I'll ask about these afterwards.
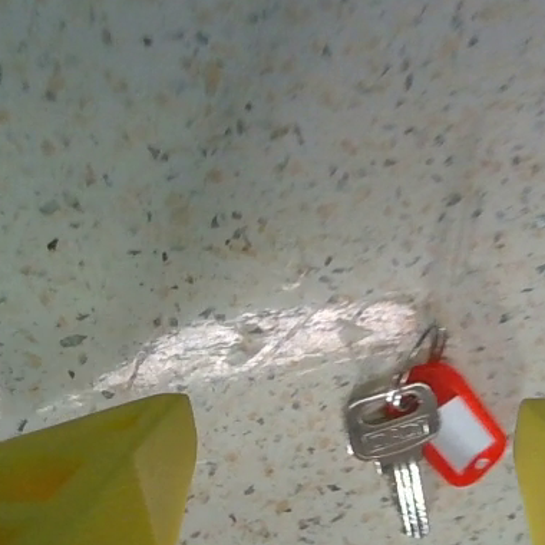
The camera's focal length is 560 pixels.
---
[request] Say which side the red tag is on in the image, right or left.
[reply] Right
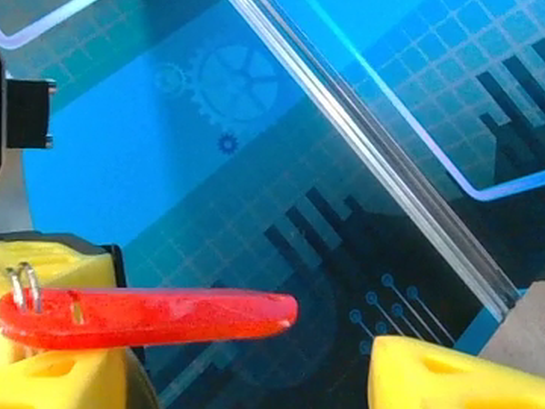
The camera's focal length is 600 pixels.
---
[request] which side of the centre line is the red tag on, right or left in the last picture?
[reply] Left
